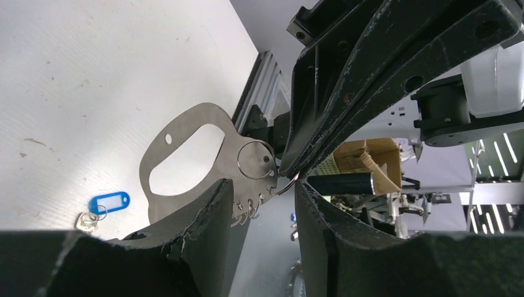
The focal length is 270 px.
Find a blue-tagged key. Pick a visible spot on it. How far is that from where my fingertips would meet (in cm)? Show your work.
Where the fingertips would meet: at (263, 184), depth ≈ 14.9 cm
Blue-tagged key: at (112, 202), depth ≈ 32.9 cm
Forward = object depth − fingertip depth = 32.9 − 14.9 = 18.0 cm
Right of the fingertips ≈ -18.9 cm
Down from the fingertips ≈ 4.5 cm
Total distance = √(forward² + right² + down²) = √(18.0² + (-18.9)² + 4.5²) = 26.5 cm
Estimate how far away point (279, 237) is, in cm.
70.1
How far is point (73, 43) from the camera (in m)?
0.310
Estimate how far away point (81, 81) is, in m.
0.314
